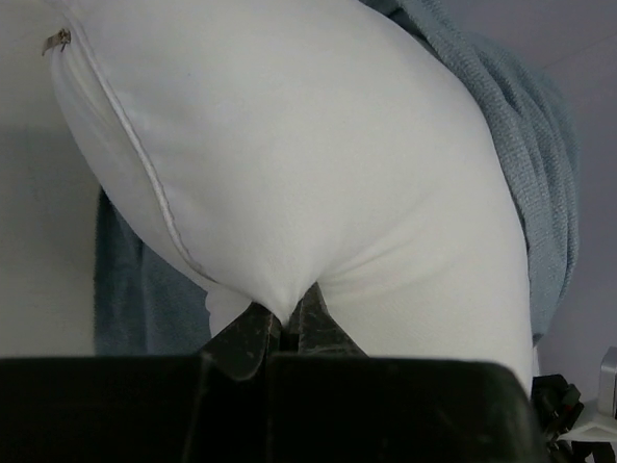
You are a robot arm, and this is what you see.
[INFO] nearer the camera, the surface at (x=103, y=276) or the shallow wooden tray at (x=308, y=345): not in the image
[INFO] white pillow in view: yes
